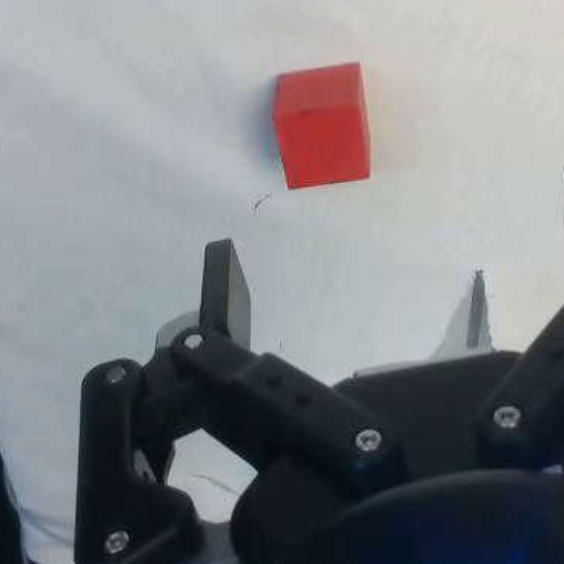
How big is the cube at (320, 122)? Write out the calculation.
Physical size: about 6.6 cm
Edge pixels: (313, 70), (329, 182)
Size in the image = sqrt((329 - 313)^2 + (182 - 70)^2) = 113 px
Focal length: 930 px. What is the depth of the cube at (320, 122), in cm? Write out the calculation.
Distance = focal length * physical size / size in the image = 930 * 6.6 / 113 = 54.3 cm
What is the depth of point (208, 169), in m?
0.600
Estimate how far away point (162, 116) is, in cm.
57.7
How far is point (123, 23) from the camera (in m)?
0.541
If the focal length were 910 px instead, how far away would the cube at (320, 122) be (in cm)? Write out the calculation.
Distance = focal length * physical size / size in the image = 910 * 6.6 / 113 = 53.2 cm
